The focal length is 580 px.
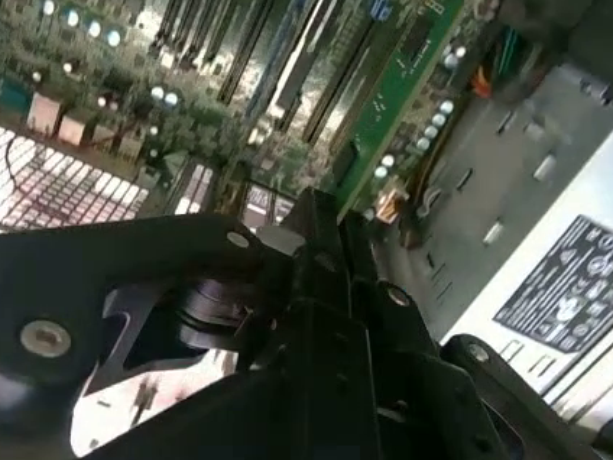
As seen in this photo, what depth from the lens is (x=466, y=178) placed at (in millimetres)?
337

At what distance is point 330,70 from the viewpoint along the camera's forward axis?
36.3 cm

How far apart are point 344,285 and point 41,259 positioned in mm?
63

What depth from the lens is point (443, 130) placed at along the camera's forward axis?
1.236 ft

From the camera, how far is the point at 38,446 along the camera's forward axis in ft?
0.23

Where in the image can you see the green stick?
(406, 71)

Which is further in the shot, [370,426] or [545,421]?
[545,421]

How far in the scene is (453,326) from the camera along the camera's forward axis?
27.8 cm

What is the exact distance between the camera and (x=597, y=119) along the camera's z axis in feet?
0.80

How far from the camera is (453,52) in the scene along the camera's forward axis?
35.1cm

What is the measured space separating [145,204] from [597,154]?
247mm

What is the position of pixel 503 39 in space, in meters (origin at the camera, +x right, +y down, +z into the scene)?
(0.110, -0.106, 0.327)

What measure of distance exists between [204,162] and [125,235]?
0.30 metres

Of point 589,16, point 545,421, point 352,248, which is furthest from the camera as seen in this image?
point 589,16

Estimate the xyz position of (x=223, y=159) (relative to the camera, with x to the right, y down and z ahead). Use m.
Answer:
(-0.057, -0.048, 0.395)

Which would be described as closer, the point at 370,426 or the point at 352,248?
the point at 370,426

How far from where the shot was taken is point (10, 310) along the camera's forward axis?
0.240 feet
